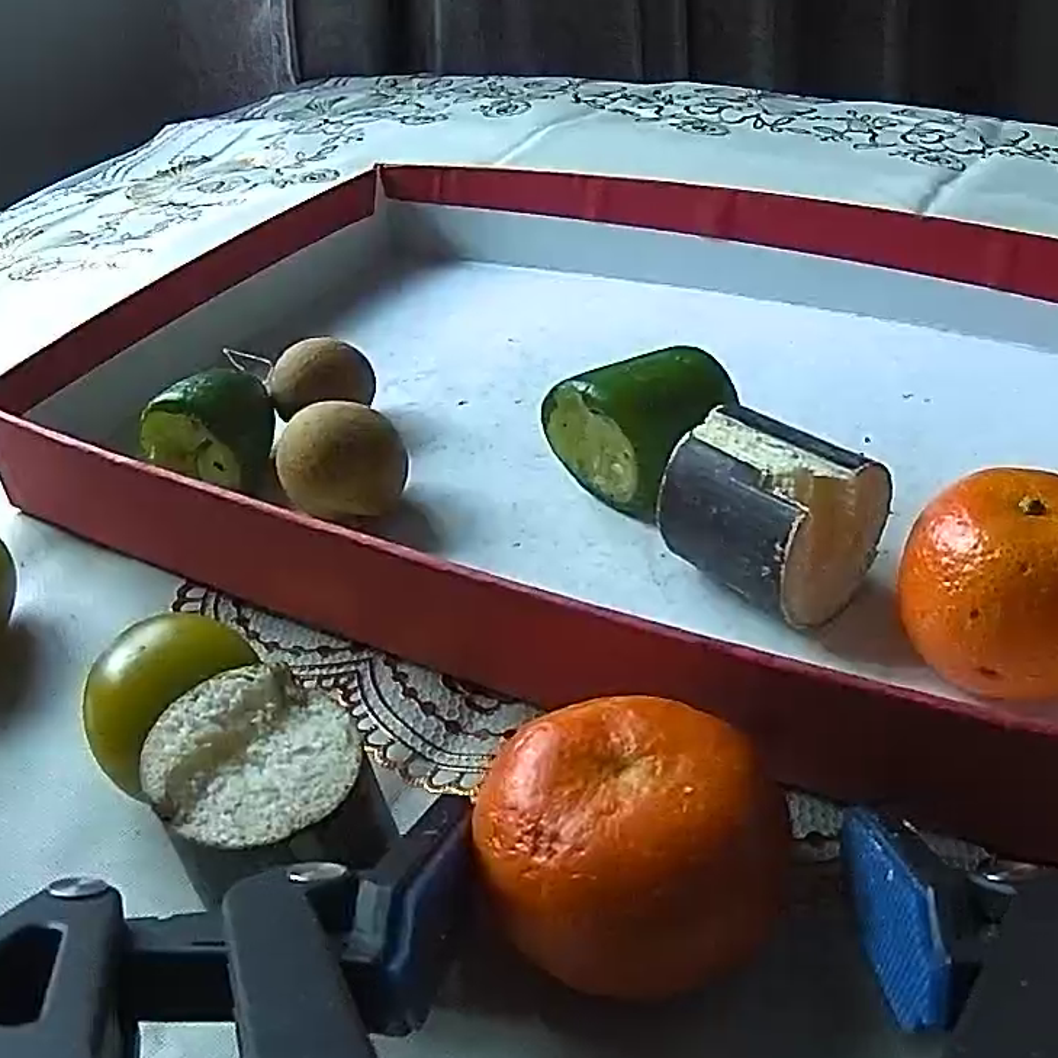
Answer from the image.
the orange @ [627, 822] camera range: 13 centimetres
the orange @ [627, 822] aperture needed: 4 centimetres
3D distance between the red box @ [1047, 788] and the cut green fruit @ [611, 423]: 12 centimetres
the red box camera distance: 15 centimetres
